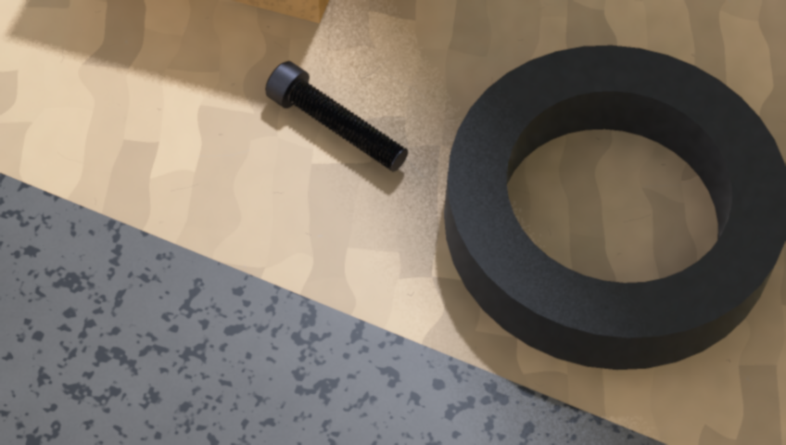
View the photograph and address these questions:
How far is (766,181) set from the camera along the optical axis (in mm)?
541

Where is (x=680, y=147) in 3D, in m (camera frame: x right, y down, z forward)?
(0.102, -0.027, 0.569)

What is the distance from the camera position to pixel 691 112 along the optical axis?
21.82 inches

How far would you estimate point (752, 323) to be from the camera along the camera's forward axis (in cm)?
54.0

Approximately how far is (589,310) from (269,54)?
162 millimetres

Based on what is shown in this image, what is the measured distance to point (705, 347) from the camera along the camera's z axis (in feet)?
1.746

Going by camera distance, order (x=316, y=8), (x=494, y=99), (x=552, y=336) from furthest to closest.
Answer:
1. (x=316, y=8)
2. (x=494, y=99)
3. (x=552, y=336)

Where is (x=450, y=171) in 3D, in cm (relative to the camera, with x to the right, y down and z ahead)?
(1.9, -1.7, 54.0)

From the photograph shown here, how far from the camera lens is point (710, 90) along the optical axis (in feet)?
1.835

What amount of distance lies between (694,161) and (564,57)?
59 millimetres

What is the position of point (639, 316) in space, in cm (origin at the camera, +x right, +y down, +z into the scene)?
(7.9, 3.0, 51.3)

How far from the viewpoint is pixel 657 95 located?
558mm

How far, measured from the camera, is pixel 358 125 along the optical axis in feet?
1.849

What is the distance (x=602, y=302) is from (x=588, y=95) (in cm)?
8.2

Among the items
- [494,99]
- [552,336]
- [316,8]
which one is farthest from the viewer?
[316,8]

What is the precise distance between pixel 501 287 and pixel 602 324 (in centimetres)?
3.4

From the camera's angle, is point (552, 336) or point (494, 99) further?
point (494, 99)

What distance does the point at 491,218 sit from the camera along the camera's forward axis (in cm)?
53.1

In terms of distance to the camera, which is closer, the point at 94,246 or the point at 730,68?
the point at 94,246

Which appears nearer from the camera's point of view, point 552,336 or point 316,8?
point 552,336

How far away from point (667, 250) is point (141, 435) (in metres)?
0.190

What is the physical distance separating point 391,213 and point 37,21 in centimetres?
15.6

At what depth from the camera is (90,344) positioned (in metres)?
0.530
